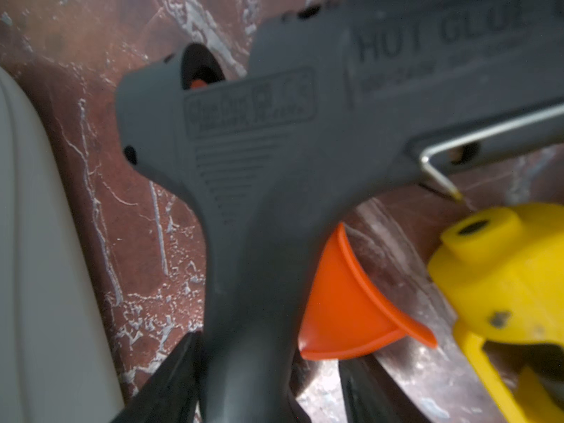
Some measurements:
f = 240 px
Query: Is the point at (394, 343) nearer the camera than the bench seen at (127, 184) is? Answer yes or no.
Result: Yes.
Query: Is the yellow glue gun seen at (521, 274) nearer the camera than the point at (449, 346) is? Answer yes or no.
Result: Yes.
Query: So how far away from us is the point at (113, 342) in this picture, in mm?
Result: Close to 141 millimeters.
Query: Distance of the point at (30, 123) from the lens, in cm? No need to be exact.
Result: Roughly 11 centimeters from the viewpoint.
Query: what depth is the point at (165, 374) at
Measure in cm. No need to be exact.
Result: Somewhere near 7 centimeters.
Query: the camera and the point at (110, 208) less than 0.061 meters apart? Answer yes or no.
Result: No.
